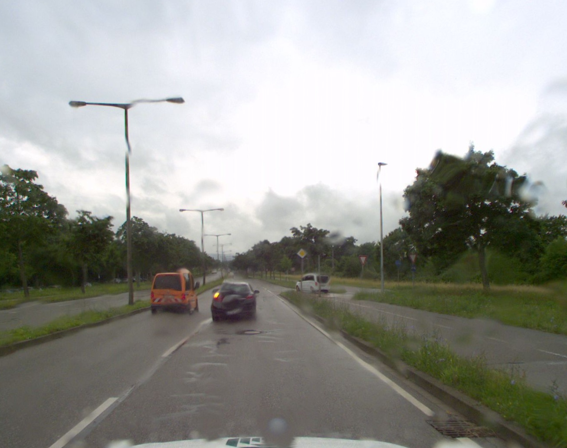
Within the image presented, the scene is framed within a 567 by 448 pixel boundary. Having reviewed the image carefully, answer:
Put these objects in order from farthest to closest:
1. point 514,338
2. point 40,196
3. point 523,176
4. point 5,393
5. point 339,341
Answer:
point 40,196, point 523,176, point 339,341, point 514,338, point 5,393

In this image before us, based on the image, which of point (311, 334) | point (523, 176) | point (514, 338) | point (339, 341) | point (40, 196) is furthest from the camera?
point (40, 196)

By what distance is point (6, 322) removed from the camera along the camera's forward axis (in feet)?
35.4

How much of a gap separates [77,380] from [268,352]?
3.69 meters

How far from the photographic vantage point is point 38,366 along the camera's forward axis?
22.7 feet

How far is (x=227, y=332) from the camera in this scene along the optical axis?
38.4 ft

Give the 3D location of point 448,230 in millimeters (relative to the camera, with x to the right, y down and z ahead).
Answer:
(11852, 634, 31748)

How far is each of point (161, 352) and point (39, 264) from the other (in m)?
77.6

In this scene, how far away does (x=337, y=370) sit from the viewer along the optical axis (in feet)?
22.4

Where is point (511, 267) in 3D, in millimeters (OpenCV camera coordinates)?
(33240, 6645, 64064)

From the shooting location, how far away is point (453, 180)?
31.0 m

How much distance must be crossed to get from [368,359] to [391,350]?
0.49 meters

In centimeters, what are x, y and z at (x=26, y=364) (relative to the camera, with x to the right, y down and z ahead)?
(-472, 252, 714)

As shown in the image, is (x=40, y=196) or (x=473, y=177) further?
(x=40, y=196)

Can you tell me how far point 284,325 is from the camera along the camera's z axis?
13.7 m

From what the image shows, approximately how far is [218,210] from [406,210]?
27118 mm

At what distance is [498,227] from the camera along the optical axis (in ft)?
103

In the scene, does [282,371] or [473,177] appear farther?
[473,177]

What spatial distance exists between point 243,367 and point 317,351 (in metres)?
2.08

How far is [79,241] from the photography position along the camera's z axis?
43.9 metres

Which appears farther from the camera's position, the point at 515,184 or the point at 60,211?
the point at 60,211

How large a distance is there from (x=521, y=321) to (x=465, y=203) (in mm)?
26922

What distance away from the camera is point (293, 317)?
53.2 feet
